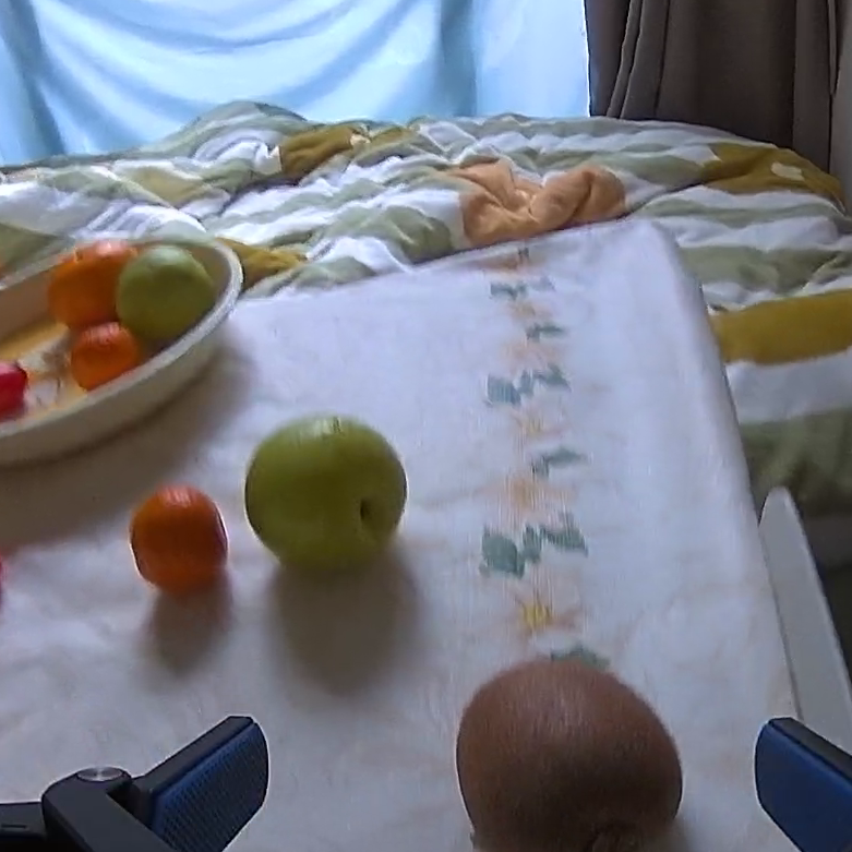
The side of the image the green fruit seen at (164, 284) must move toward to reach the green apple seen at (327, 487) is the right.
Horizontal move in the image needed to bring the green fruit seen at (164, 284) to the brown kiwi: right.
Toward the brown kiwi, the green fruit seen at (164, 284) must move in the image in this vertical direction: down.
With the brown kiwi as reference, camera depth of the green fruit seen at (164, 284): farther.
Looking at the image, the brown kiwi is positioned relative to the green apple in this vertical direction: down.
